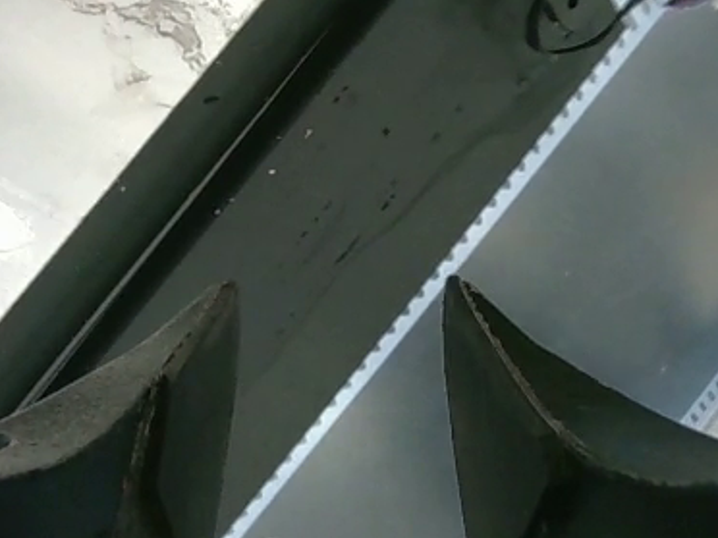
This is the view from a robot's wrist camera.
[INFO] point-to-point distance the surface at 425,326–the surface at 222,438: 24.3cm
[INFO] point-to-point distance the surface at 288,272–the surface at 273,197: 3.5cm
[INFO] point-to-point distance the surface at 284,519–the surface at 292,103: 21.2cm
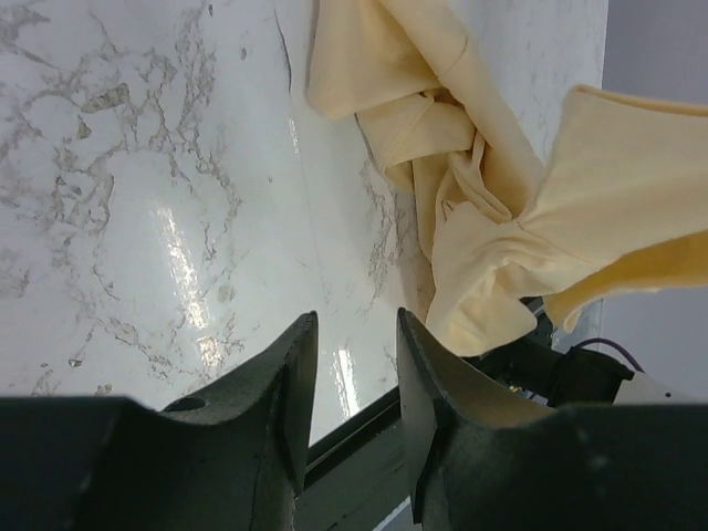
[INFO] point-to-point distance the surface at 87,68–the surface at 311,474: 35.5cm
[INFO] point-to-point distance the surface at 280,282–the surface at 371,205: 10.3cm
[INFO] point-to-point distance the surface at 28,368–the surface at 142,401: 6.7cm
